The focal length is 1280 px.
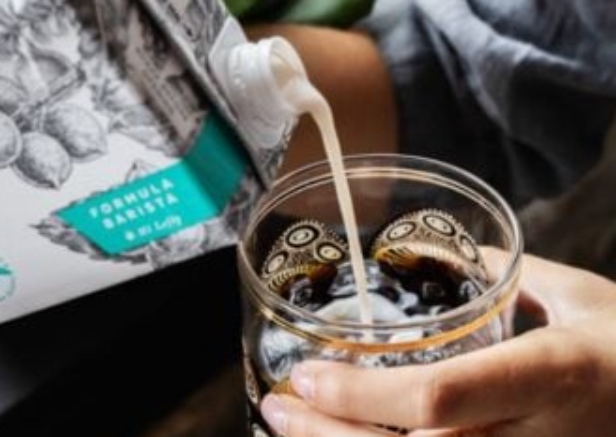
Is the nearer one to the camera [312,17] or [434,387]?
[434,387]

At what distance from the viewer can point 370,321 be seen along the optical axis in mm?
513

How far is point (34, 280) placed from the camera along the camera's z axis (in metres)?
0.48

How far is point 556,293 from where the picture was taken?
56cm

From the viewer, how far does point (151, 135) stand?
424mm

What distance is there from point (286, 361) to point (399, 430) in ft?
0.18

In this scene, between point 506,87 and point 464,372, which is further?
point 506,87

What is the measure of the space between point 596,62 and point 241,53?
362mm

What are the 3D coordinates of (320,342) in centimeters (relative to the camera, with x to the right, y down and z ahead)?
(0, 5, 49)

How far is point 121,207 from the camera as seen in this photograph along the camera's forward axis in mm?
450

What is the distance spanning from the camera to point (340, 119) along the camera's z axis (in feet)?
2.41

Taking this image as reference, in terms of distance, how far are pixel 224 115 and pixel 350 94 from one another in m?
0.30

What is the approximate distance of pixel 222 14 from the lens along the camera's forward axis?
1.57ft

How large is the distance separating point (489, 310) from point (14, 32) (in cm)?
20

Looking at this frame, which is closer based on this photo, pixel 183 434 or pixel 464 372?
pixel 464 372

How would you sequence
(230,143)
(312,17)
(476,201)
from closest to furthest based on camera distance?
(230,143) → (476,201) → (312,17)

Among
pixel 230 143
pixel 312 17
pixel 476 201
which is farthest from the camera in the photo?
pixel 312 17

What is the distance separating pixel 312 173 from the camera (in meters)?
0.54

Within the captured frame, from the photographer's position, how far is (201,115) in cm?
44

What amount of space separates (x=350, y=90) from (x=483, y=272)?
0.73 ft

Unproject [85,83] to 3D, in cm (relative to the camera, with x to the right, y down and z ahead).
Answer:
(-7, -4, 42)

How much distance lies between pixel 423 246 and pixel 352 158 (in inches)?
2.0

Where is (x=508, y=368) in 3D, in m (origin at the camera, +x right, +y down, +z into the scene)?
(0.07, 0.06, 0.47)
